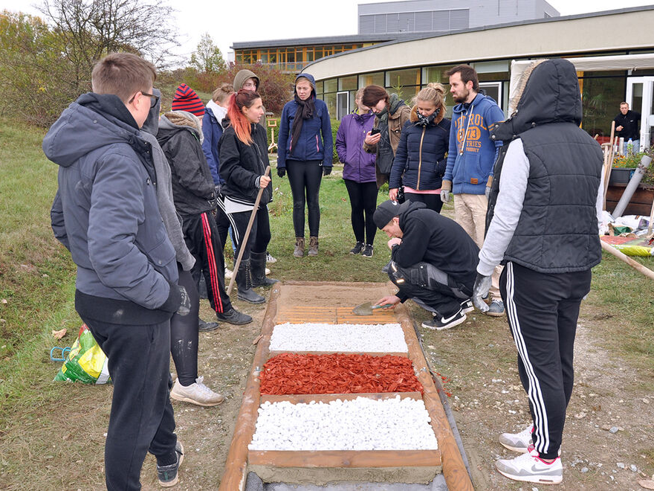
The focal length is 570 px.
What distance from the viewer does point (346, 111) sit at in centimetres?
2969

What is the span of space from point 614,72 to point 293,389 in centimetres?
1752

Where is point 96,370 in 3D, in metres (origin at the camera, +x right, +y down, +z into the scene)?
(-1.50, 0.82, 3.79)

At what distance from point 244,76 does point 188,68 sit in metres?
14.9

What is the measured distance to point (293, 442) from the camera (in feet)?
9.83

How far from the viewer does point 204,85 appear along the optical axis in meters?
43.4

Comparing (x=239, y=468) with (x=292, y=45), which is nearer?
(x=239, y=468)

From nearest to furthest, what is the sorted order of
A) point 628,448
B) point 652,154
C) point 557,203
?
1. point 557,203
2. point 628,448
3. point 652,154

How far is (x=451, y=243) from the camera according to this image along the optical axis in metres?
4.79

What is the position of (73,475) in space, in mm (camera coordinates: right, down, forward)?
(-1260, 1142, 2892)

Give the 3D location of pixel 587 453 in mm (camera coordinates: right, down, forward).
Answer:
(1415, 1128, 3091)

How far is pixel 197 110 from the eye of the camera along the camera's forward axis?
4.33m

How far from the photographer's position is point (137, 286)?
2.09 m

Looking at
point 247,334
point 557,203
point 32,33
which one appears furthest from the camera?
point 32,33

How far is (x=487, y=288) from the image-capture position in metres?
3.00

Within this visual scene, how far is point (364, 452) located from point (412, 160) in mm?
3773

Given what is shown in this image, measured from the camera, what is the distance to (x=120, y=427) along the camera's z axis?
7.46 ft

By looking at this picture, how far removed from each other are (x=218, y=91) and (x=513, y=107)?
357 cm

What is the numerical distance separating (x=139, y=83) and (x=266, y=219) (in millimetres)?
3449

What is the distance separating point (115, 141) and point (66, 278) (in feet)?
16.9

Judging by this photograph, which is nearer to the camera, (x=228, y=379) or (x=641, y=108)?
(x=228, y=379)

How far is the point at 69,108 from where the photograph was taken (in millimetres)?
2137

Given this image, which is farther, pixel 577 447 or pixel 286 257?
pixel 286 257
